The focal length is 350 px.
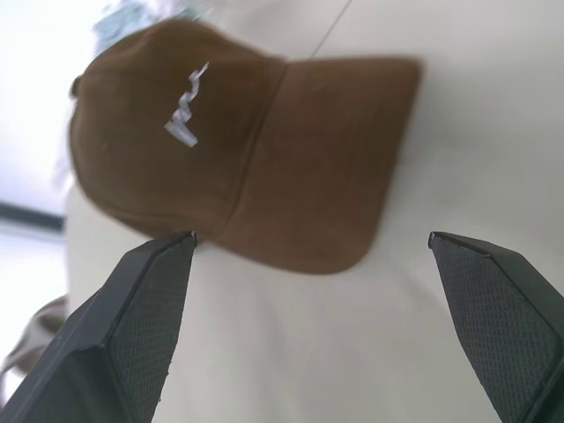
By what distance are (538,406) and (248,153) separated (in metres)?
0.16

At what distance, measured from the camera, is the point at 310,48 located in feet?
0.91

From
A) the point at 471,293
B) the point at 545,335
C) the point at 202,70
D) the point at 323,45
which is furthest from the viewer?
the point at 323,45

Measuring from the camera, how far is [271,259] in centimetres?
20.6

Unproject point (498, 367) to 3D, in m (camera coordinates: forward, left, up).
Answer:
(0.071, -0.044, -0.031)

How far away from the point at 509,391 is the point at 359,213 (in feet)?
0.40

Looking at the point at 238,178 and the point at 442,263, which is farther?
the point at 238,178

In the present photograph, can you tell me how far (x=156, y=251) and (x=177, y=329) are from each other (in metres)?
0.02

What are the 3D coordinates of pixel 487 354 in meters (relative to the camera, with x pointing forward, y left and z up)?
(0.074, -0.044, -0.030)

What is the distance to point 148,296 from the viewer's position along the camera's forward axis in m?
0.07

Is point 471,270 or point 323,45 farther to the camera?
point 323,45

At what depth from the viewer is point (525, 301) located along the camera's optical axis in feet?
0.21

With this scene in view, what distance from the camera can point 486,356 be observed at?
75mm

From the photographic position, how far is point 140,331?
0.06 m

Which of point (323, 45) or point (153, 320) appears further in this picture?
point (323, 45)

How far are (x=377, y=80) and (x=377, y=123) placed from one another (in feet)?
0.09

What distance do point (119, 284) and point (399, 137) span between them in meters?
0.16

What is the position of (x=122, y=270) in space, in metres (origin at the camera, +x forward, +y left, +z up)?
(0.070, 0.032, -0.012)

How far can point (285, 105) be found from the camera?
0.647ft

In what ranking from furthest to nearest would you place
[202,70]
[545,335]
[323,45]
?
1. [323,45]
2. [202,70]
3. [545,335]

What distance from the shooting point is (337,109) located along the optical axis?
18.9 cm

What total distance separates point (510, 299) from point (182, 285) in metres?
0.07

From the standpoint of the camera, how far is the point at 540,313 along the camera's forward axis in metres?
0.06
